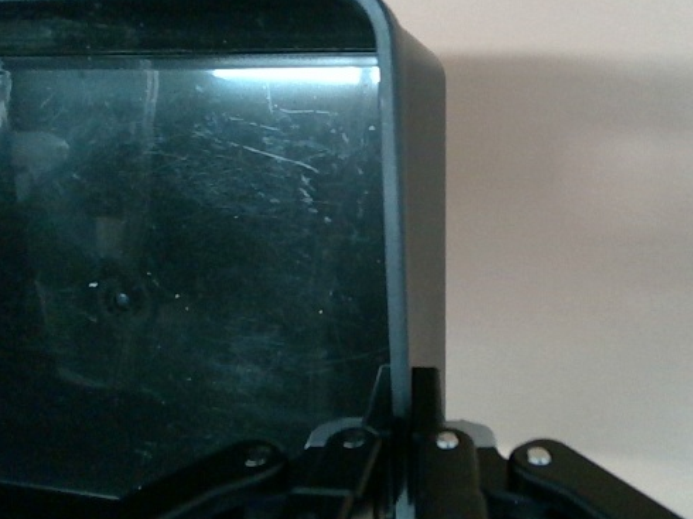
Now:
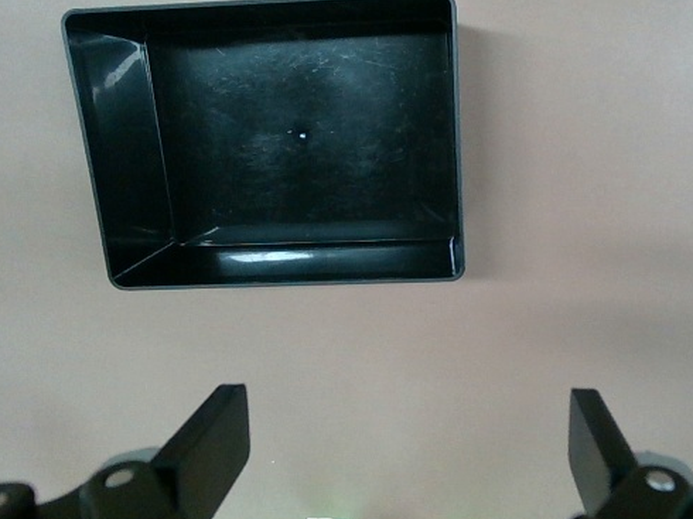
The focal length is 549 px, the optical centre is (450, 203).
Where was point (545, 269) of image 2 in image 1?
[688, 387]
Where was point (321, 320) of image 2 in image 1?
hidden
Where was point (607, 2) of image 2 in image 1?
out of view
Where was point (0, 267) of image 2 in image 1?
out of view
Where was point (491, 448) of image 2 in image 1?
out of view
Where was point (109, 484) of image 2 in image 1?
on the gripper
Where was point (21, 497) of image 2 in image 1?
on the gripper
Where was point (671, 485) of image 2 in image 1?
on the gripper
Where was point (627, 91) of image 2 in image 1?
out of view
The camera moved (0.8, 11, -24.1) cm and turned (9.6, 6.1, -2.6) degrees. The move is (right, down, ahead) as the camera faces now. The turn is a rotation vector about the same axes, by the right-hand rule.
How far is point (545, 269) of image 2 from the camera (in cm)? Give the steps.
In image 1: (688, 387)
Lens distortion: small
Without the rotation = (688, 387) rotated by (-9.6, -6.1, 2.6) degrees = (625, 497)
Parallax in y = 497 - 269 = 228 px
Pixels from centre = 497 - 203 = 294 px
Depth = (focal length * move down - pixels from centre * move ahead) / parallax = (549 * 11 - 294 * (-24.1)) / 228 = (6039 - (-7085.4)) / 228 = 13124.4 / 228 = 57.6 cm
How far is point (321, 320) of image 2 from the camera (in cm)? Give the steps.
In image 1: hidden, so can't triangulate
Depth ≈ 59.3 cm
